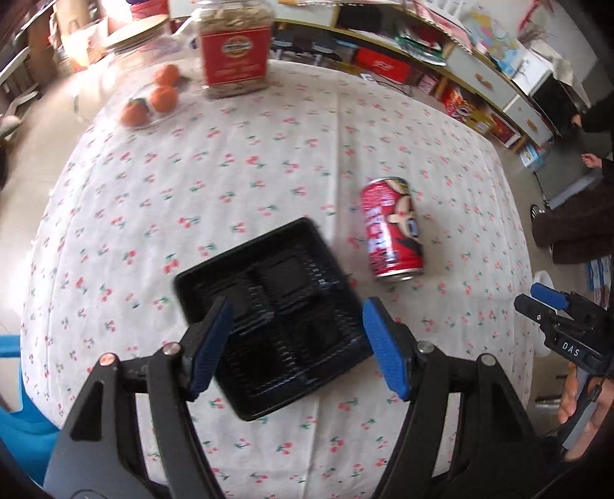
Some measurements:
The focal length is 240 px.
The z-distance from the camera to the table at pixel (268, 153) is 23.0 centimeters.
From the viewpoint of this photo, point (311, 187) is 22.3 centimeters away.
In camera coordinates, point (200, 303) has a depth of 14.9 centimeters.
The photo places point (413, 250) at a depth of 17.1 centimeters.
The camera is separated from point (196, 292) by 15.1 centimeters.
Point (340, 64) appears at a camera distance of 86.4 centimeters.
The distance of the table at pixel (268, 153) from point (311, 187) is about 5.7 centimeters.
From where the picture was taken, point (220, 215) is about 20.0 centimeters away.
